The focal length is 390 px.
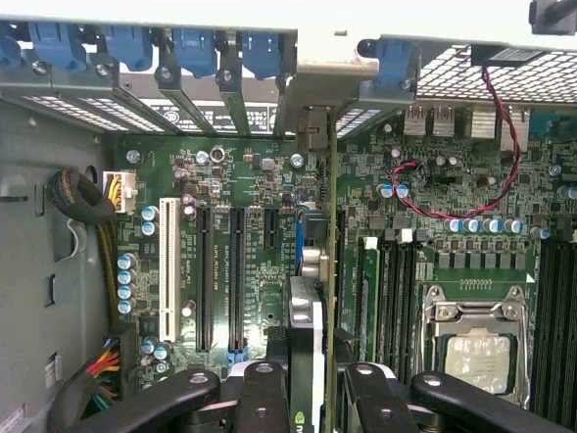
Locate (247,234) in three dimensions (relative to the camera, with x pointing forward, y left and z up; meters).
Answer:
(0.242, 0.026, -0.011)

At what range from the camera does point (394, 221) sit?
0.24m

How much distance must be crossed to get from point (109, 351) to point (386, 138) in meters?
0.20

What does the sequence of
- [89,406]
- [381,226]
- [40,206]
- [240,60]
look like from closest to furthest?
[240,60]
[40,206]
[89,406]
[381,226]

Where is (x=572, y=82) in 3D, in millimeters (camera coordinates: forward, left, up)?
(173, -129, 61)

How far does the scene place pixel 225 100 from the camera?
0.14 metres

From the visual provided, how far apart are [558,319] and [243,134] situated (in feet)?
0.79

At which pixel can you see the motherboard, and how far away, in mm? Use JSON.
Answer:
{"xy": [262, 189], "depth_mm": 241}

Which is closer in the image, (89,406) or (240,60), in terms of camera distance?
(240,60)

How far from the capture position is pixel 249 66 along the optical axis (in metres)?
0.12

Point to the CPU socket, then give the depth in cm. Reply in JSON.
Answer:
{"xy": [476, 356], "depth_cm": 25.0}

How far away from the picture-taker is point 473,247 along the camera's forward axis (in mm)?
250

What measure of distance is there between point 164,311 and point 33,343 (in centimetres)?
7.2

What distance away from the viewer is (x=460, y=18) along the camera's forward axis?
0.09m

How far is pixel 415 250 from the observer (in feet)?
0.81

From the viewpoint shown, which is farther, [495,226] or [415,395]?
[495,226]

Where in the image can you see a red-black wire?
[516, 156]

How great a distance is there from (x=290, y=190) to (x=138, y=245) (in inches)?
3.92

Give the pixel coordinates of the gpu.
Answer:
[308, 317]

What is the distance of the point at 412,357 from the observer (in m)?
0.25

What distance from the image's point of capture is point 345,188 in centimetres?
24.4
